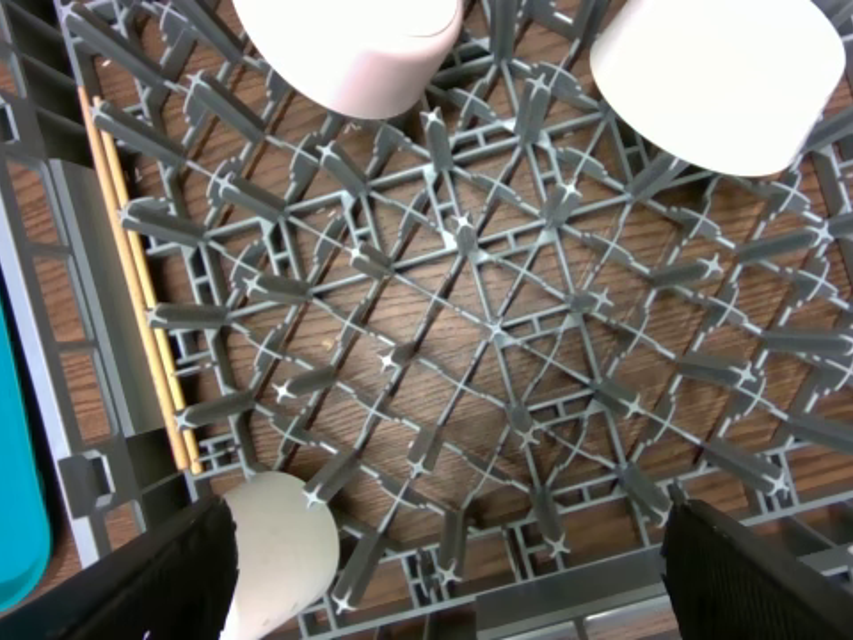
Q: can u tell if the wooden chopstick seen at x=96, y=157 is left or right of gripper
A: left
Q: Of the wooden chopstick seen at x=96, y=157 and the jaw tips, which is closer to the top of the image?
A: the wooden chopstick seen at x=96, y=157
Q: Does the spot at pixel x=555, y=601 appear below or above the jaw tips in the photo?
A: below
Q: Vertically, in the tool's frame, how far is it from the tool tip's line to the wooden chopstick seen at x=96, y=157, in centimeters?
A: up by 1.5
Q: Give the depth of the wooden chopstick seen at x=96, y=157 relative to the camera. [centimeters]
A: 34.9
